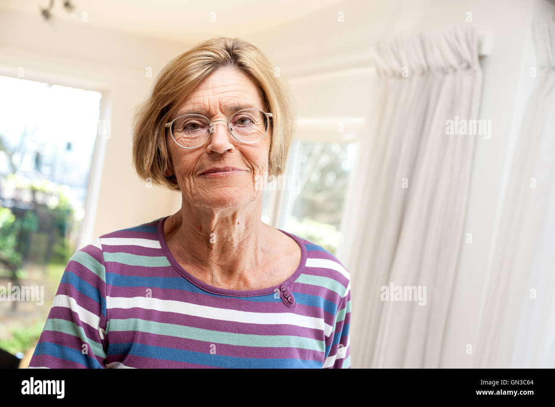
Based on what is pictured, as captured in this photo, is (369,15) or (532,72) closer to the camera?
(532,72)

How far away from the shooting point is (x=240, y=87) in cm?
99

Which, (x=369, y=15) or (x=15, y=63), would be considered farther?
(x=15, y=63)

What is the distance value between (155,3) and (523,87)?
267cm

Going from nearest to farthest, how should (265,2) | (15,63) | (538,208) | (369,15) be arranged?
(538,208)
(369,15)
(265,2)
(15,63)

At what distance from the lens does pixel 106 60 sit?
427cm

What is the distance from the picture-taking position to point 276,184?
3477 millimetres

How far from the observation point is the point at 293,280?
102 cm

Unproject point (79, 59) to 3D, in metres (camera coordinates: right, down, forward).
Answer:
(-1.69, -1.23, 4.15)

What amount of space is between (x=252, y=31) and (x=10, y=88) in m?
2.12

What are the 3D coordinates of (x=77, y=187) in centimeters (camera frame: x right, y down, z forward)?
(-185, -15, 448)

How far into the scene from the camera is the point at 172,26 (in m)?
4.02

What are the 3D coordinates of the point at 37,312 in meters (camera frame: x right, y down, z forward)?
(-2.20, 1.00, 4.45)

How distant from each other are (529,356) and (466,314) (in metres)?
0.28

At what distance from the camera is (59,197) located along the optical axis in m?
4.45

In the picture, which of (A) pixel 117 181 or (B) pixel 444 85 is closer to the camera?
(B) pixel 444 85

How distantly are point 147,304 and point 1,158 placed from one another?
3.97 m

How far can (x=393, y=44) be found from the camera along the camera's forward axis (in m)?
2.21

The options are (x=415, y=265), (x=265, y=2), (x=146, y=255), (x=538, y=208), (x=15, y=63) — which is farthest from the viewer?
(x=15, y=63)

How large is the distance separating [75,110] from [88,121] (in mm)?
139

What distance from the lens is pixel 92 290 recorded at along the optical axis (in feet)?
2.85

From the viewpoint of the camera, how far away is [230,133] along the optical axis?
3.14ft

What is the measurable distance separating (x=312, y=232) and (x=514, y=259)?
162 centimetres
